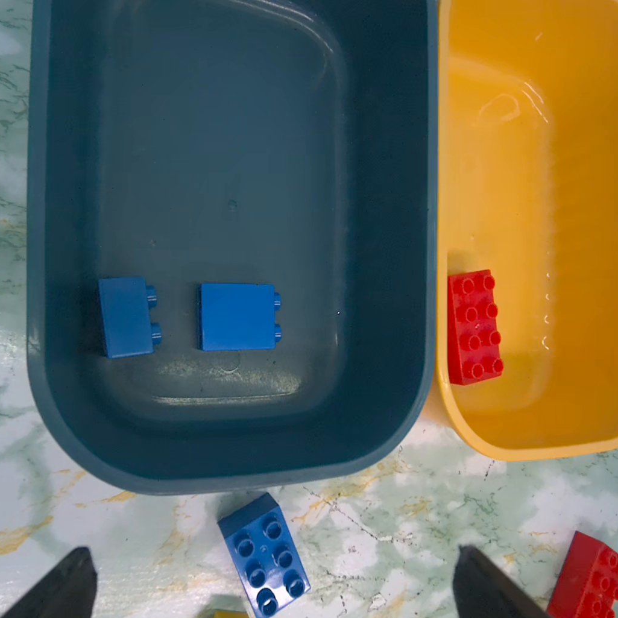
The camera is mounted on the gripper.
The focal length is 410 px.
### If the image is read out row by row starting from the top, is the blue brick seen at (128, 299) reached after the blue lego seen at (257, 536)?
no

### Using screen coordinates where y increases downward, is the dy needed to move a cursor from the blue lego seen at (257, 536) to the blue brick seen at (128, 299) positive or negative?
negative

### Poking the blue brick seen at (128, 299) so it drifts toward the blue lego seen at (257, 536): left or right side, as the camera sees it?
left

### To pass between the blue lego seen at (257, 536) and the blue brick seen at (128, 299) without going around either, which side of the blue lego seen at (257, 536) should the fingers skim past, left or right?
left

